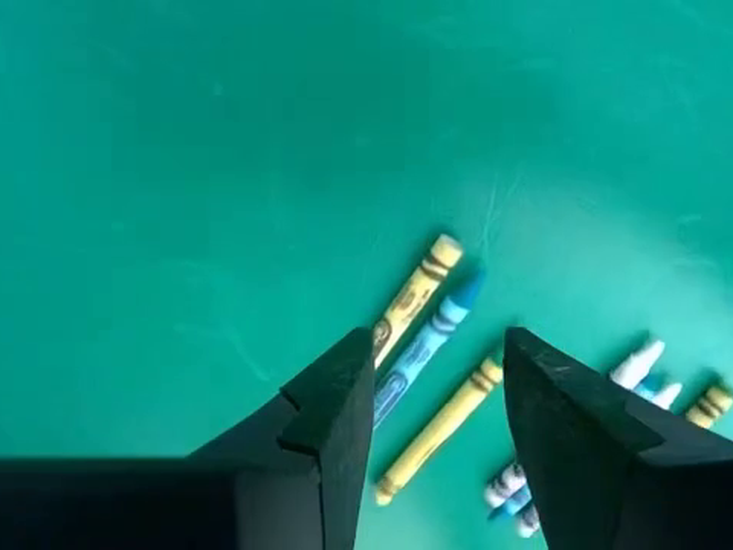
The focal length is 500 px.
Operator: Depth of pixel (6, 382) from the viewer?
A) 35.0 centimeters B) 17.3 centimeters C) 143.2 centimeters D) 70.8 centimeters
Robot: B)
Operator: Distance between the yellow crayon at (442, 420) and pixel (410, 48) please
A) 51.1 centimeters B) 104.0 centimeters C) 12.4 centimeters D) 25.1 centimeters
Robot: C)
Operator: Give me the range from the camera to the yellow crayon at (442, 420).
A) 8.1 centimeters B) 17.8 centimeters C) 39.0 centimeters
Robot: B)
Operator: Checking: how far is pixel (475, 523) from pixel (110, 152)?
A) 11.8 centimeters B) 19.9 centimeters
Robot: B)
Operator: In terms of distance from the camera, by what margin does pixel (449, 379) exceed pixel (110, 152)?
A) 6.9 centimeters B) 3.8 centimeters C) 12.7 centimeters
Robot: B)
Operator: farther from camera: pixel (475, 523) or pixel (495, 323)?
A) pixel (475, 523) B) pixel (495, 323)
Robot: A)
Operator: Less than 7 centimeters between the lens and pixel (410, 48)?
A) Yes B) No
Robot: B)
